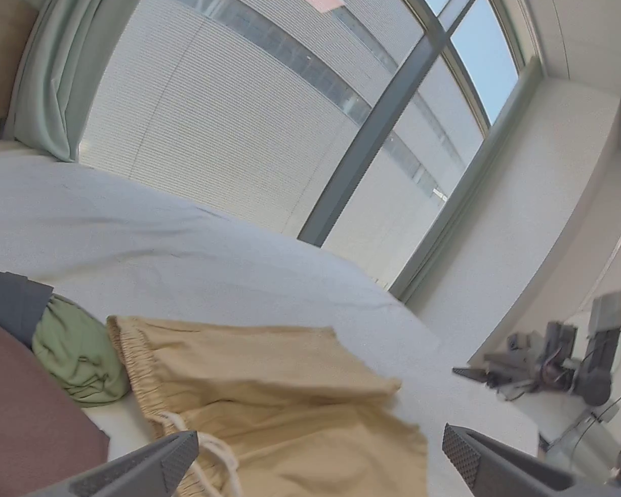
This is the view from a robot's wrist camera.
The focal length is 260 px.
camera to pixel (330, 105) distance pls
Answer: It's roughly 4.6 ft from the lens.
Pixel (349, 315) and pixel (394, 278): which one is nearer to the camera?
Answer: Pretty sure it's pixel (349, 315).
What distance separates pixel (81, 244) from the camera?
Answer: I'd estimate 1.3 ft.
What depth would a depth sensor at the camera report for pixel (519, 310)?
Answer: About 6.0 ft.
please estimate depth for pixel (336, 112)
Answer: 4.7 ft or so.
Please report the distance between the lens and pixel (329, 263).
Answer: Estimated at 4.4 ft.
Say how far pixel (329, 263) is from pixel (394, 278).
Answer: Somewhere around 3.5 ft.
